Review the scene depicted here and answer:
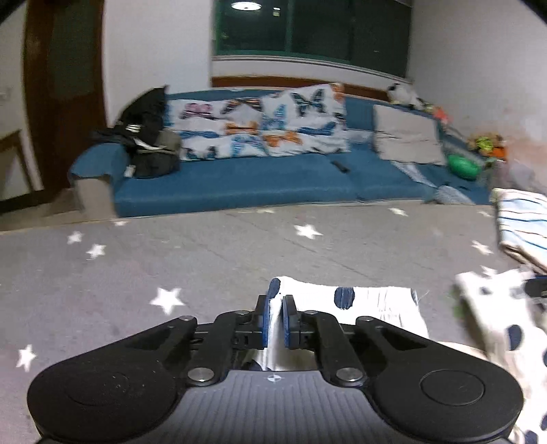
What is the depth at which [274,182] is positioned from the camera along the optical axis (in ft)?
3.631

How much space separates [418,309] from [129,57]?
1.910 m

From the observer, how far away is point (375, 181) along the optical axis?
124.1cm

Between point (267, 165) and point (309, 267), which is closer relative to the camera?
point (309, 267)

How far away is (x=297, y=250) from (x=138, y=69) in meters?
1.763

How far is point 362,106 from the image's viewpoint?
1537 millimetres

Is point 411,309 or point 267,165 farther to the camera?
point 267,165

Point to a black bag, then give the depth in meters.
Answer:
[147, 137], 1.046 meters

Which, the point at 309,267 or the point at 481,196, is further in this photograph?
the point at 481,196

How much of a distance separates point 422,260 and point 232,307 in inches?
7.44

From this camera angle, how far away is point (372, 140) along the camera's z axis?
65.04 inches

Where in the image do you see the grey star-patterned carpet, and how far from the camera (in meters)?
(205, 260), 0.207 meters

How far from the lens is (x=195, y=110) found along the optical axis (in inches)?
51.47

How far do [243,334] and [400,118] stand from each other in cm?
195.0

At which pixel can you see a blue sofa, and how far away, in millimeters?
(239,181), 1083 millimeters

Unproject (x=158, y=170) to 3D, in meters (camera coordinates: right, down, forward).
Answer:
(-0.531, -0.324, 1.070)

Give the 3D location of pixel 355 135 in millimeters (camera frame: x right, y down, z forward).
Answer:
(558, -729, 1619)

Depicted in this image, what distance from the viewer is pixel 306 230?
0.828 feet

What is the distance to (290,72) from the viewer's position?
1848mm

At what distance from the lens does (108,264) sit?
0.625ft
